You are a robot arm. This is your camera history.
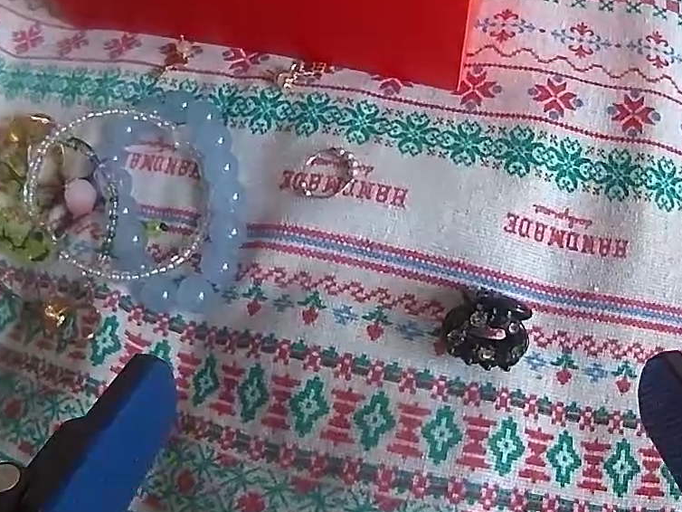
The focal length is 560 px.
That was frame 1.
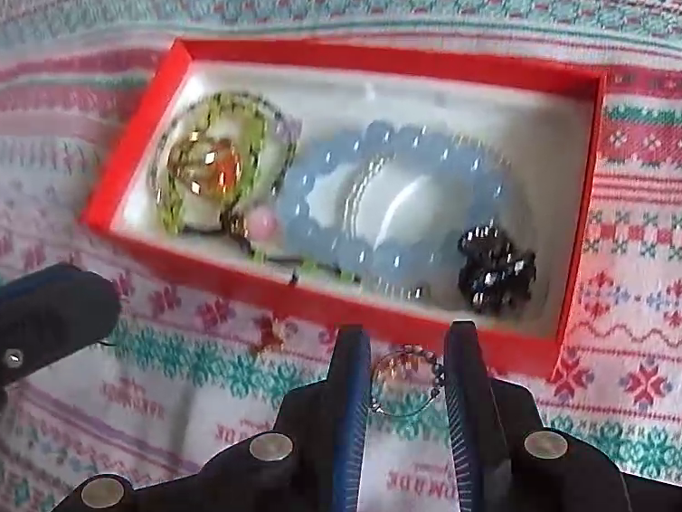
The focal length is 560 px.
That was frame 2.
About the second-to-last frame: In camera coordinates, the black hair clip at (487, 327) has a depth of 0.147 metres.
